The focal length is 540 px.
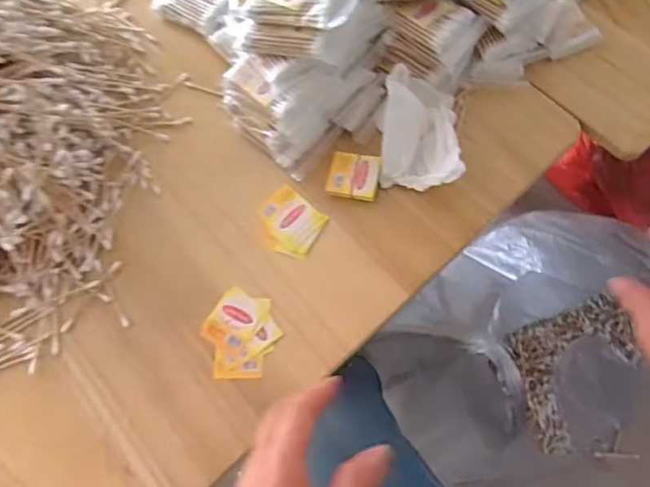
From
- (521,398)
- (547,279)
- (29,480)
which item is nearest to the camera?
(521,398)

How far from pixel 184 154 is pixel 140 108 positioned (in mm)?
65

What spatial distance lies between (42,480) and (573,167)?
89.2 centimetres

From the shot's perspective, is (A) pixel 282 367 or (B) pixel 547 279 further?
(B) pixel 547 279

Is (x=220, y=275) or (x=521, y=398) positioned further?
(x=220, y=275)

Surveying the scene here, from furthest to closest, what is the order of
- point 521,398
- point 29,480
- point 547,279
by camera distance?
point 547,279 > point 29,480 > point 521,398

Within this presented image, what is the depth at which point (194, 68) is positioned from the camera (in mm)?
564

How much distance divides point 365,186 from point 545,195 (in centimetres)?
63.4

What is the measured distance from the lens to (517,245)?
0.827 m

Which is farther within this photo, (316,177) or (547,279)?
(547,279)

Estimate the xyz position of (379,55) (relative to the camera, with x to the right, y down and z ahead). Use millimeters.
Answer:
(52, -179, 503)

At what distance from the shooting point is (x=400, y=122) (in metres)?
0.465

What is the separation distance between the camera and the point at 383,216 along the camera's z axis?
48.2 cm

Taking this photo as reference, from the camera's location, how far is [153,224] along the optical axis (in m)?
0.510

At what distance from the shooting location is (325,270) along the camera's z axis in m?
0.473

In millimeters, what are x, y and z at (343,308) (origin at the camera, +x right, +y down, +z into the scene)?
(17, 54, 461)

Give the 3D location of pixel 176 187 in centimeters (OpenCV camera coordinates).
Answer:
(-13.7, -5.3, 52.2)

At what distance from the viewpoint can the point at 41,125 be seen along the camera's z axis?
0.462 metres

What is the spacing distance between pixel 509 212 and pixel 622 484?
1.628ft

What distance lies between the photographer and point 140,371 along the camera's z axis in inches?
18.25

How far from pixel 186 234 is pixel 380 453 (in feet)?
0.863

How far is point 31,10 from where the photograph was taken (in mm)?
505

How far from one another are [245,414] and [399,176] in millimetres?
236
